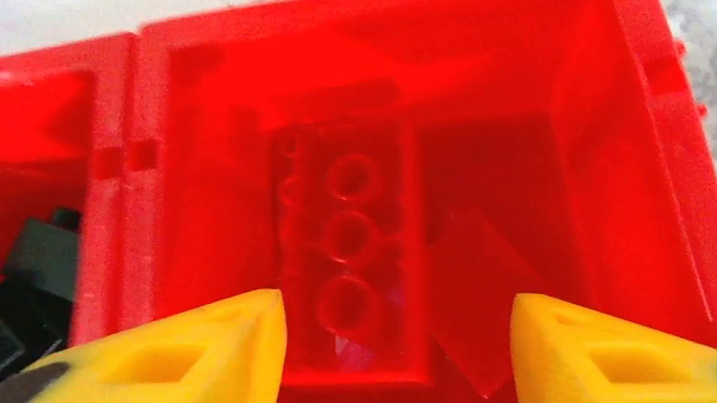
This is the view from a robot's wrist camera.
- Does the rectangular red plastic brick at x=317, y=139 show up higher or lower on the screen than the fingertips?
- Higher
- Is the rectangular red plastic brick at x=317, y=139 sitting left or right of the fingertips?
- Left
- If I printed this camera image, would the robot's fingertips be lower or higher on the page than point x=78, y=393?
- Higher
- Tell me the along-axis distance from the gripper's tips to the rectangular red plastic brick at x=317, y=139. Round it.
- 8 cm
